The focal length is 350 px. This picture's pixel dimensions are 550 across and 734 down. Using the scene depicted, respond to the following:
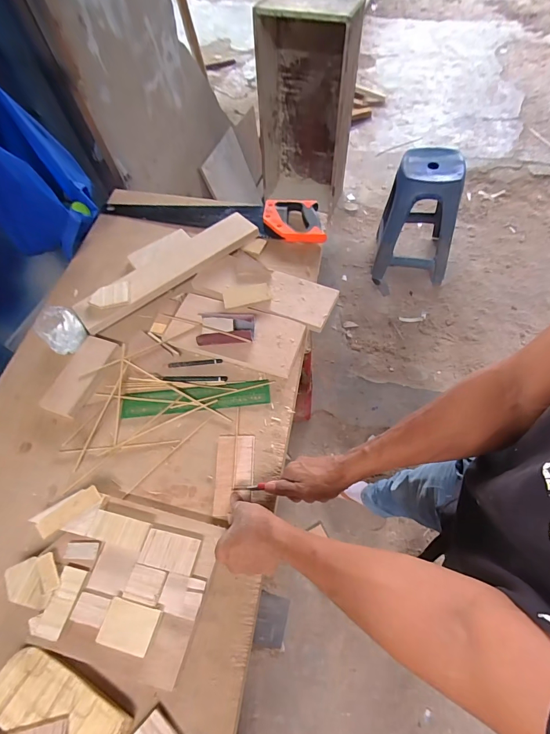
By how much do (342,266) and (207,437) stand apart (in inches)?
58.28

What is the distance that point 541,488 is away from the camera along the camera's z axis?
9.47 inches

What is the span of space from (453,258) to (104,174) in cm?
160.2

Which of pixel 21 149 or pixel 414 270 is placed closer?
pixel 21 149

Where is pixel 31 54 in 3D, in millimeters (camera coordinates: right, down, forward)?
(-538, -686, 903)

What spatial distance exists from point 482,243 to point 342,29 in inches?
45.20

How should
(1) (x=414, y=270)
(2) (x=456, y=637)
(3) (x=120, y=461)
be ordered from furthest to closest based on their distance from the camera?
(1) (x=414, y=270) → (3) (x=120, y=461) → (2) (x=456, y=637)

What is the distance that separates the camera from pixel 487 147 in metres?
2.278

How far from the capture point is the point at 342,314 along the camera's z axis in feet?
5.605

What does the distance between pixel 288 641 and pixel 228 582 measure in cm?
79.8

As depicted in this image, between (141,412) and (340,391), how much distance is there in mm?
1004

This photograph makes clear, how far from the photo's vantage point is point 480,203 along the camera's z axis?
2.076 metres

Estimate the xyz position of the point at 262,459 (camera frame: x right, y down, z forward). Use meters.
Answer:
(-0.019, 0.153, 0.562)

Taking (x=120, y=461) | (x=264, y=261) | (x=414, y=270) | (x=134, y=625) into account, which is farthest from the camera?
(x=414, y=270)

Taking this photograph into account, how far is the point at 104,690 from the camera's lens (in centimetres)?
40.5

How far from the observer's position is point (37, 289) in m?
1.009

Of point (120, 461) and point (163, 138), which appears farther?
point (163, 138)

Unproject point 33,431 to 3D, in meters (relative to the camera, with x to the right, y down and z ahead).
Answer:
(-0.393, 0.111, 0.595)

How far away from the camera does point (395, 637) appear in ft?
0.794

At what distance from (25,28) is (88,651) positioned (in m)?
1.200

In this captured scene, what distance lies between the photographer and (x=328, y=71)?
180.6 cm

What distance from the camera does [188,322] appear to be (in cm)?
67.5

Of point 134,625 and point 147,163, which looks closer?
point 134,625
